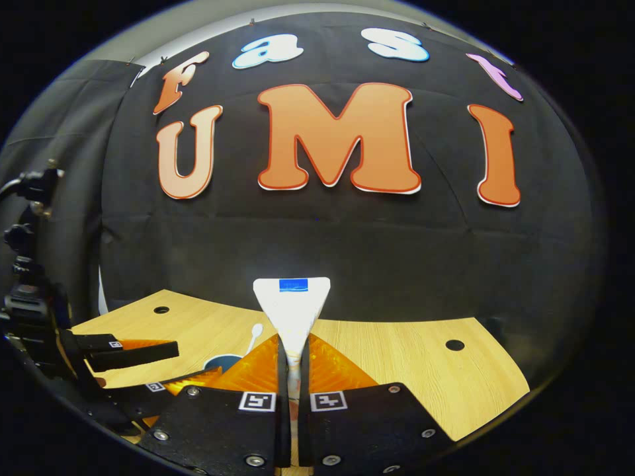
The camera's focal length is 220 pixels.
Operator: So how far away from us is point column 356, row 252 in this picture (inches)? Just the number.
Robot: 17.6
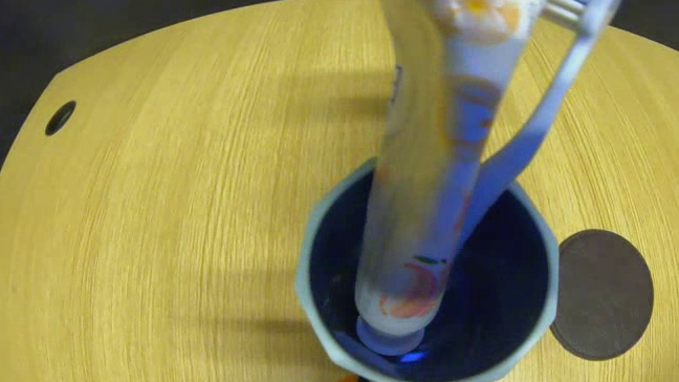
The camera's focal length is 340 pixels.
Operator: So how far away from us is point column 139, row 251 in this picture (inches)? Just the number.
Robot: 9.4
